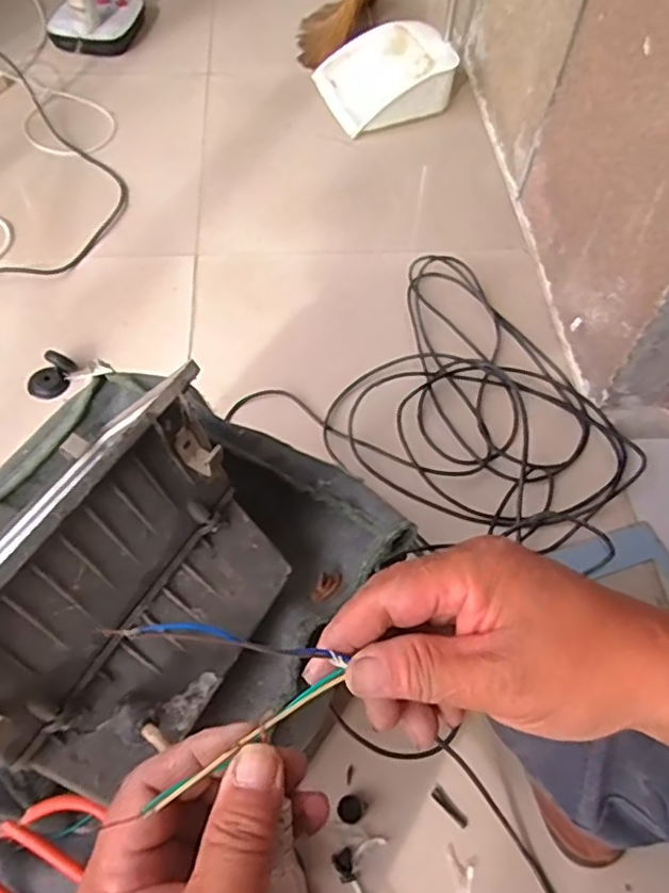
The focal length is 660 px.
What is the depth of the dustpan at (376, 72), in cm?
140.8
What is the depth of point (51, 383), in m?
0.956
